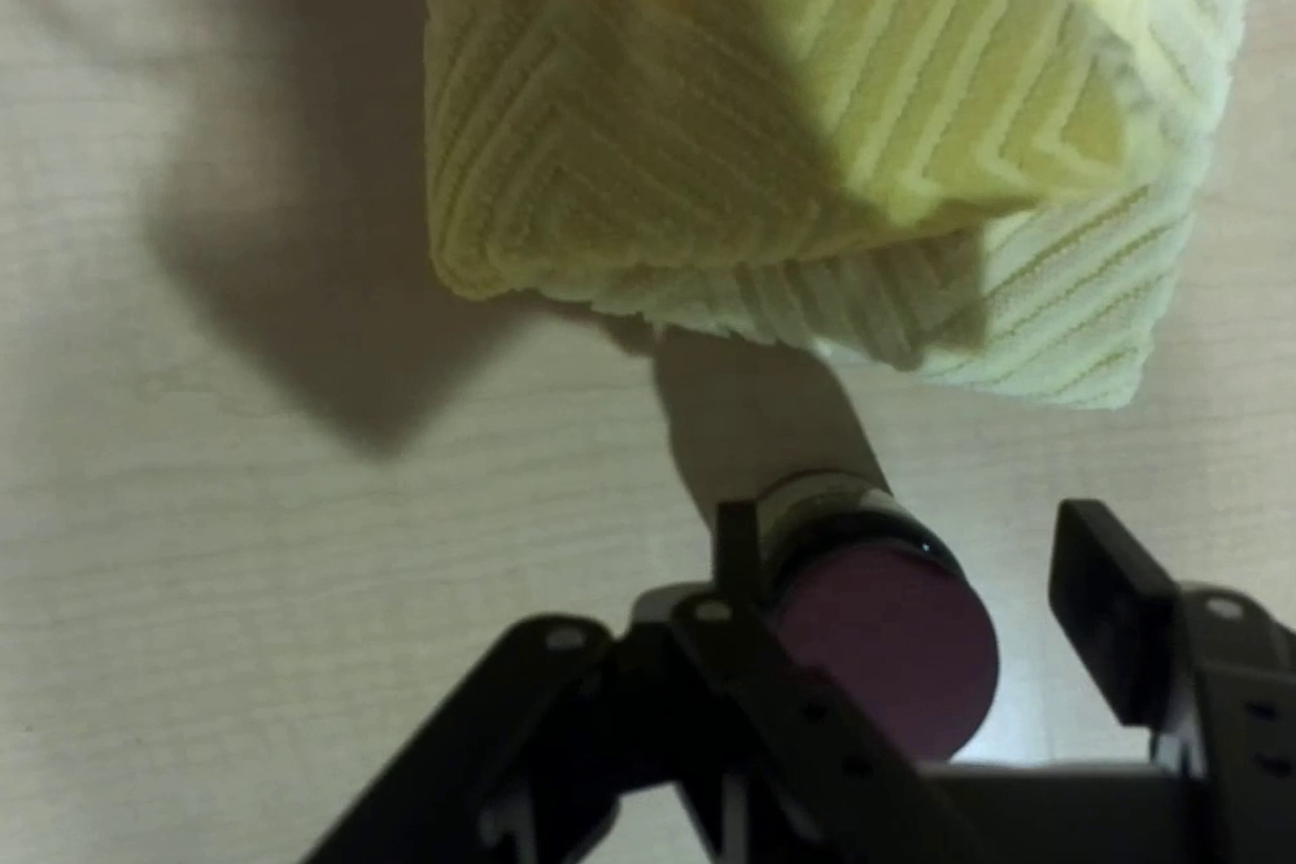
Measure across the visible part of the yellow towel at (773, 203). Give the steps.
Actual size ~ 17.2 cm
Edges: (430, 203), (1190, 203)
Size in the image = 1190 - 430 = 760 px
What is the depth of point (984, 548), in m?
0.257
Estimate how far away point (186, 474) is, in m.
0.247
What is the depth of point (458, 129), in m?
0.206
